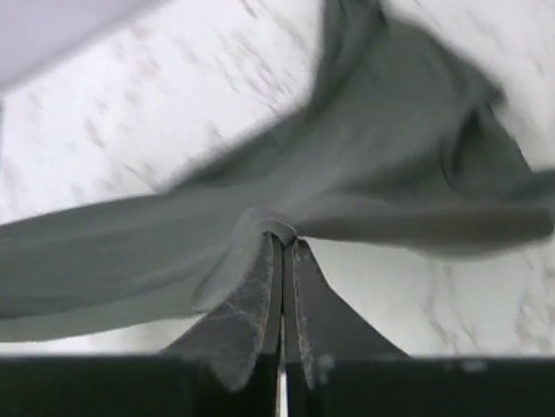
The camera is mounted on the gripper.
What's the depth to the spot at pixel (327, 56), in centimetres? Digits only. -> 58.8
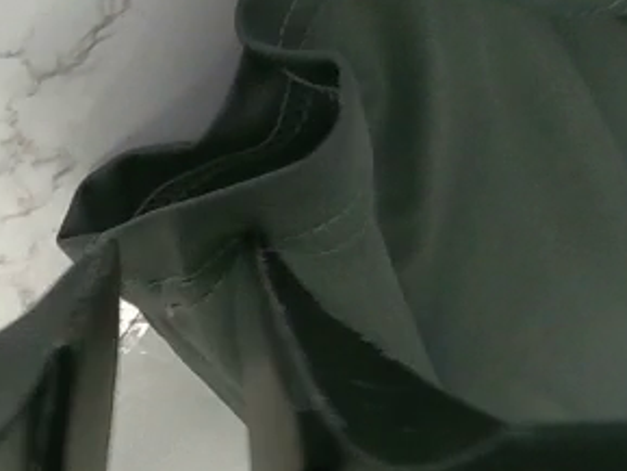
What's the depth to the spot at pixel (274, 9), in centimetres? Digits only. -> 17.8
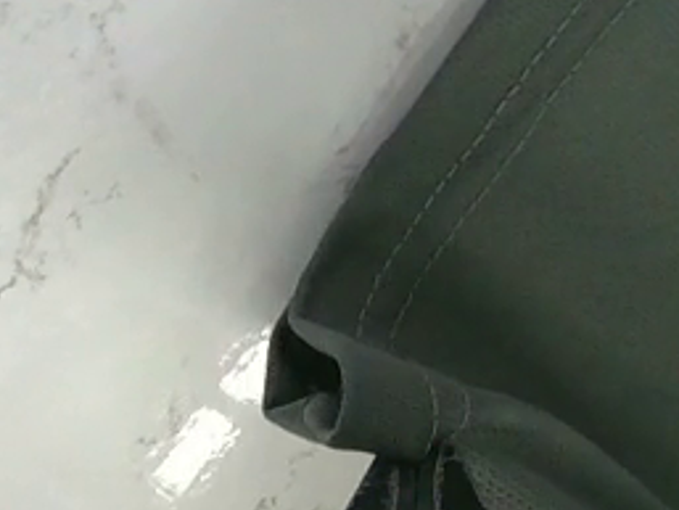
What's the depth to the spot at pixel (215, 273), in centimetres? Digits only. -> 17.4
